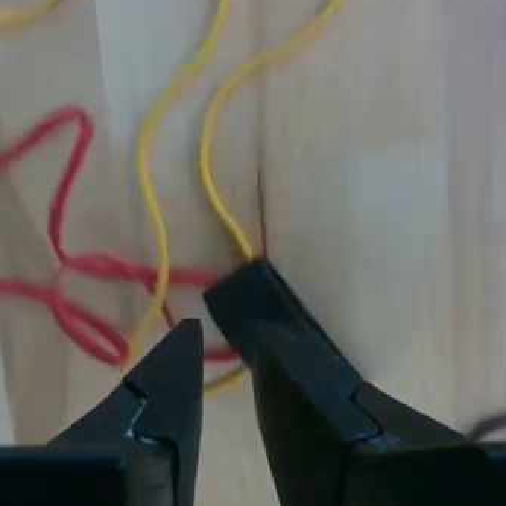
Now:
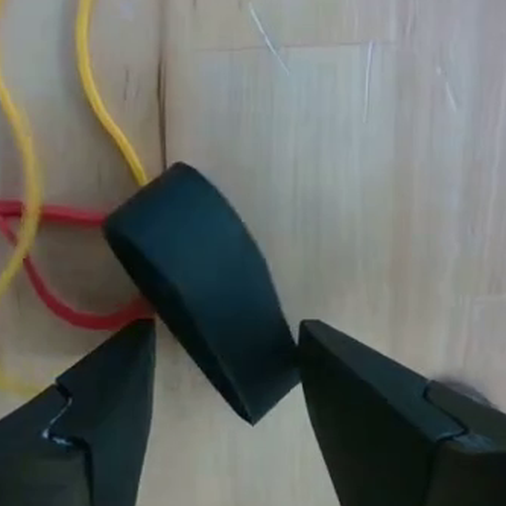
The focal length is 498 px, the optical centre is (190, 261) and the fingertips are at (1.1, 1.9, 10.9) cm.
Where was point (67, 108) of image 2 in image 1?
[193, 203]
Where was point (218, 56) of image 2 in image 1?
[303, 162]
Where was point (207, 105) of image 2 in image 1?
[295, 195]
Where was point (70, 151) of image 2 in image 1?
[194, 229]
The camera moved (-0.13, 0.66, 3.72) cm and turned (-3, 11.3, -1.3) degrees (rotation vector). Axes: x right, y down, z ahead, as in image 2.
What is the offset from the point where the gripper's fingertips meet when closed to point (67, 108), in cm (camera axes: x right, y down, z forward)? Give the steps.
In image 1: (193, 203)
Lens distortion: small
Corrected for the turn = (193, 203) rotated by (3, -11.3, 1.3) degrees = (95, 174)
Shift in y = 174 - 108 = 66 px
Pixels from centre = 174 - 261 = -87 px
Depth = (focal length * move down - pixels from centre * move ahead) / shift = (498 * 0.66 - (-87) * 3.72) / 66 = (328.68 - (-323.64)) / 66 = 652.32 / 66 = 9.9 cm
Right of the camera = (x - centre x) * depth / focal length = (67 - 190) * 9.9 / 498 = -2.4 cm
Down from the camera = (y - centre y) * depth / focal length = (108 - 261) * 9.9 / 498 = -3.0 cm
Offset = (right, down, depth) - fingertips = (-2.4, -3.0, 9.9) - (1.1, 1.9, 10.9) = (-3.5, -4.9, -1.0) cm
Between the fingers? no
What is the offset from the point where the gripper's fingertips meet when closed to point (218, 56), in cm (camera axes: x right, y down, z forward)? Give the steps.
In image 1: (303, 162)
Lens distortion: small
Corrected for the turn = (303, 162) rotated by (3, -11.3, 1.3) degrees = (206, 139)
Shift in y = 139 - 56 = 83 px
Pixels from centre = 139 - 261 = -122 px
Depth = (focal length * move down - pixels from centre * move ahead) / shift = (498 * 0.66 - (-122) * 3.72) / 83 = (328.68 - (-453.84)) / 83 = 782.52 / 83 = 9.4 cm
Right of the camera = (x - centre x) * depth / focal length = (218 - 190) * 9.4 / 498 = 0.5 cm
Down from the camera = (y - centre y) * depth / focal length = (56 - 261) * 9.4 / 498 = -3.9 cm
Offset = (right, down, depth) - fingertips = (0.5, -3.9, 9.4) - (1.1, 1.9, 10.9) = (-0.6, -5.8, -1.5) cm
Between the fingers? no
